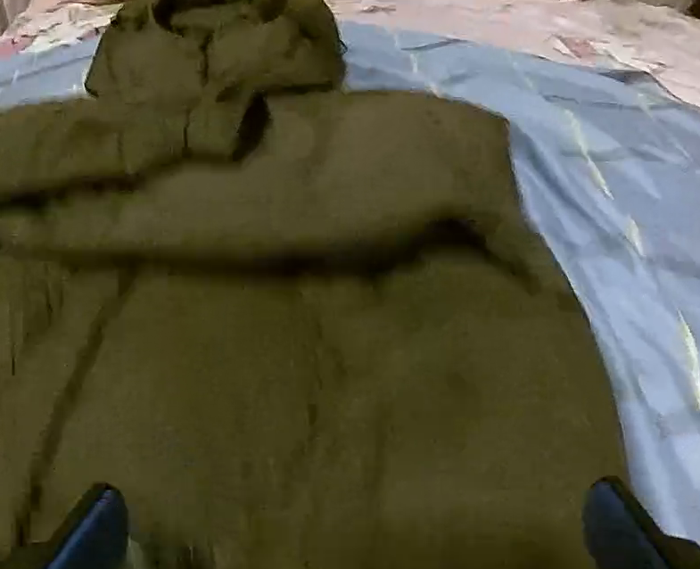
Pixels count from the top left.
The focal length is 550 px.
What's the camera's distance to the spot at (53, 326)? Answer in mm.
285 mm
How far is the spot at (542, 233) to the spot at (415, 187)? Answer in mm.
125 mm
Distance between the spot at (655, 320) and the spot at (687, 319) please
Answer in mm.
31 mm
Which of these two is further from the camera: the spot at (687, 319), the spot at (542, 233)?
The spot at (542, 233)
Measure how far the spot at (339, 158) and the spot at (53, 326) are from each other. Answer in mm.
212 mm
